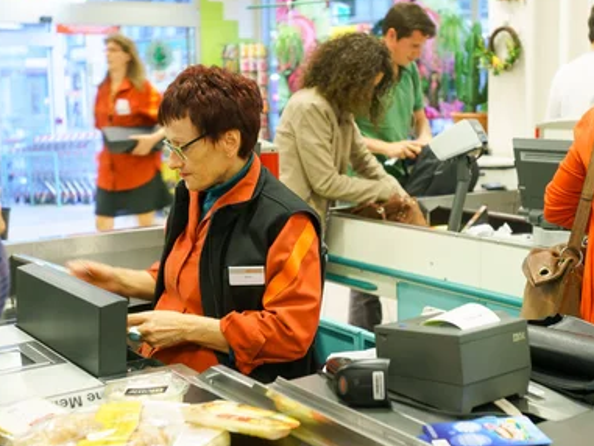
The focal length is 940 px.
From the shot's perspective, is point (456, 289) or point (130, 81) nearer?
point (456, 289)

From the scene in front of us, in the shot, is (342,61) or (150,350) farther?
(342,61)

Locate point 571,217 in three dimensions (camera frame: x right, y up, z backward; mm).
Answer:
(734, 14, -2480)

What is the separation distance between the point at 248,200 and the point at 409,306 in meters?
1.83

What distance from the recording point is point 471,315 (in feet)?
5.54

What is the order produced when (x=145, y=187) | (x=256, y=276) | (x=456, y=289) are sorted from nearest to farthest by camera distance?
(x=256, y=276) → (x=456, y=289) → (x=145, y=187)

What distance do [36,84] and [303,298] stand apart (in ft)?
29.1

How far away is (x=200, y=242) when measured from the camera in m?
2.42

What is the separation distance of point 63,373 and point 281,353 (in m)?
0.52

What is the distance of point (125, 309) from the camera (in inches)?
78.8

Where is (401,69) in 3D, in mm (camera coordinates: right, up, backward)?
(535, 787, -4767)

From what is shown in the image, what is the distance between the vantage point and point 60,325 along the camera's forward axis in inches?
86.9

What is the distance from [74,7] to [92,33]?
15.3 inches

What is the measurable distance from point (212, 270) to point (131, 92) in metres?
4.79

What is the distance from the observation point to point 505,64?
6.59 meters

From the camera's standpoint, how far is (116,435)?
1.40 metres

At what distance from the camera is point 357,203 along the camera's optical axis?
4.15 m

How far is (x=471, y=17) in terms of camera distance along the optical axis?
9881mm

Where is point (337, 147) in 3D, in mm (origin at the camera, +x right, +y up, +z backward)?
(173, 322, -3978)

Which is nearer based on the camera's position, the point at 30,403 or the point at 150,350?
the point at 30,403

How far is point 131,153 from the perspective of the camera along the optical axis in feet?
22.2

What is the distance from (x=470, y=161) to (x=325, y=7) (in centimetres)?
746

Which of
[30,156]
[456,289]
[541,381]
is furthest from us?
[30,156]
